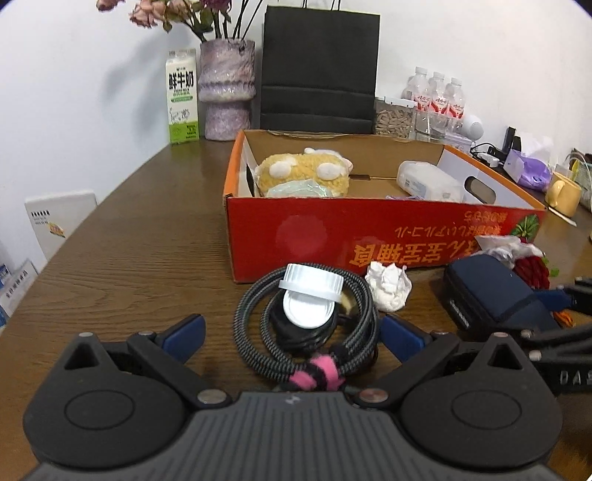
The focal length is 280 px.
[request] Does the camera see the surface at column 206, row 399 from a shorter distance than the purple vase near column 228, row 96? Answer yes or no.
[reply] Yes
[request] Does the camera see the black paper bag near column 320, row 70 from a shorter distance than the white packet near column 429, row 181? Answer yes or no.
[reply] No
[request] Does the camera see the pink strap near column 329, row 369 from a shorter distance than the white disc near column 305, row 309? Answer yes or no.
[reply] Yes
[request] Does the camera see the surface at column 378, row 389 from a shorter distance than the milk carton near column 181, row 98? Answer yes or no.
[reply] Yes
[request] Does the camera see the white bottle cap near column 311, row 285 from a shorter distance than the surface at column 270, row 148? Answer yes or no.
[reply] Yes
